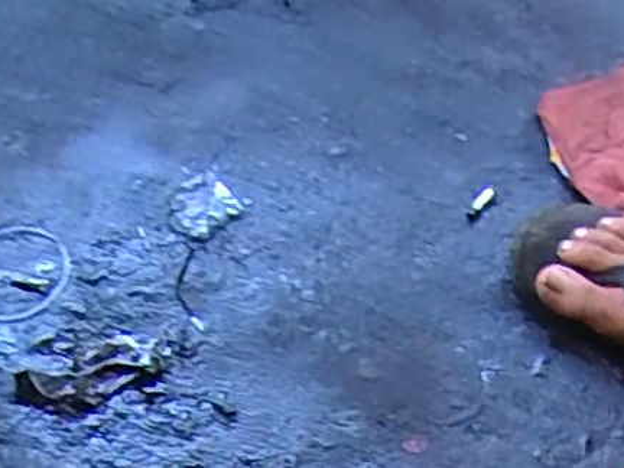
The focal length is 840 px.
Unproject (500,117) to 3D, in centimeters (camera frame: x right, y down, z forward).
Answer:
(15.6, -9.6, 69.0)

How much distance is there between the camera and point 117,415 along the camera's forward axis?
536mm

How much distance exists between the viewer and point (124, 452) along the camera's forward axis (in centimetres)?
52.5

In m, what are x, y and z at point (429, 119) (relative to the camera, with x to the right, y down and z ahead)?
(0.097, -0.094, 0.685)

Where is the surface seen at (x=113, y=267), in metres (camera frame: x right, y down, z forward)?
(-0.141, 0.024, 0.596)

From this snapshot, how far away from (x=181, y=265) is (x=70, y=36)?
0.817 ft

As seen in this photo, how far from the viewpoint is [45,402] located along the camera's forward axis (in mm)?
536

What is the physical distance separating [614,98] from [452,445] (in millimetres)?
346

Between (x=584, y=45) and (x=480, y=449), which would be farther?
(x=584, y=45)

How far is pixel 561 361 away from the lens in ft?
1.856

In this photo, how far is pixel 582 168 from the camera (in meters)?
0.657

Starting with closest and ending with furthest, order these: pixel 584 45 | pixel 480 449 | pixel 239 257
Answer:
pixel 480 449, pixel 239 257, pixel 584 45

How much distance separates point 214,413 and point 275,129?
24.1cm

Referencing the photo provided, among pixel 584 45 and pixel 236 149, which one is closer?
pixel 236 149

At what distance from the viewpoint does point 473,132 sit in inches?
26.83

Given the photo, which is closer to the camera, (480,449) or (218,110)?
(480,449)

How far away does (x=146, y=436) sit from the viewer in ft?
1.741

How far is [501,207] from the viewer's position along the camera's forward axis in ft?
2.102

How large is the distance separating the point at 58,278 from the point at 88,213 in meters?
0.056

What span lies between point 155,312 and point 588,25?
1.608 ft

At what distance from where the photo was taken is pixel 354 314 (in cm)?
58.1

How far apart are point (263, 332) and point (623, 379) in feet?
0.799

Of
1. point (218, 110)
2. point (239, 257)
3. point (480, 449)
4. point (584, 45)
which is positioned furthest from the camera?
point (584, 45)
